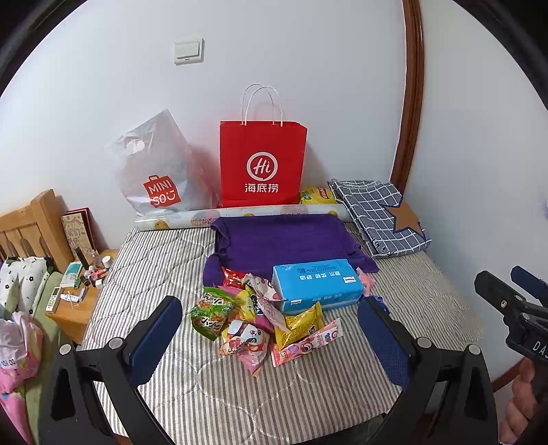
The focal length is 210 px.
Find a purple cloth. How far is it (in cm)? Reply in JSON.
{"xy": [284, 243], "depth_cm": 53.1}
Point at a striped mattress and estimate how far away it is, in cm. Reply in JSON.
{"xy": [239, 393], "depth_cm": 24.1}
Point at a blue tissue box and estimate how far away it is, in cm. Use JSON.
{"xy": [317, 284], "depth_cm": 35.0}
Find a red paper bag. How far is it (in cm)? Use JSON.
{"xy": [262, 164], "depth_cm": 54.9}
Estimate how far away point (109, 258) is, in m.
0.573
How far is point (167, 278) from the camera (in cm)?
41.4
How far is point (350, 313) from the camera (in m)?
0.372
